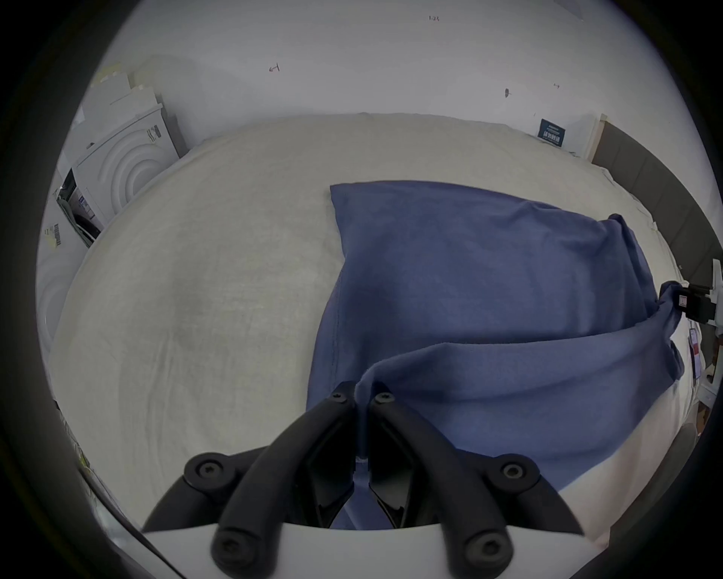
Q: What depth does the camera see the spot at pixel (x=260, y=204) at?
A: 24.7 cm
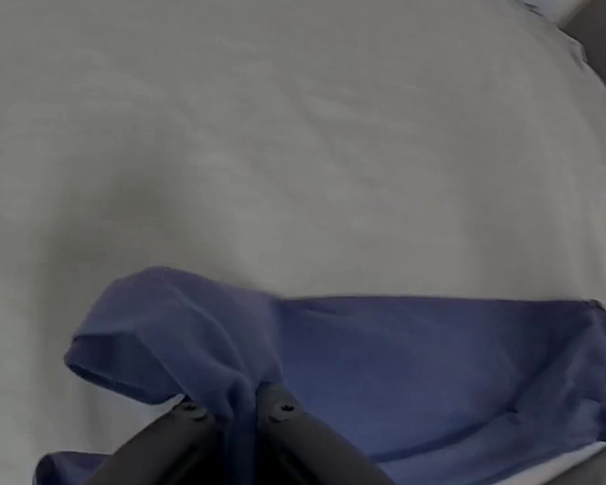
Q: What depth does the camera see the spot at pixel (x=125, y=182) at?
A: 25.2 cm
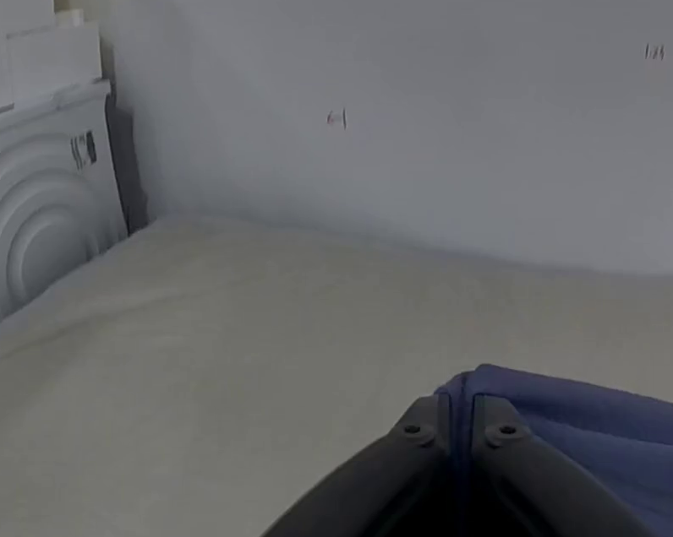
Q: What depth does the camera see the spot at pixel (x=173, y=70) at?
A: 112.0 cm
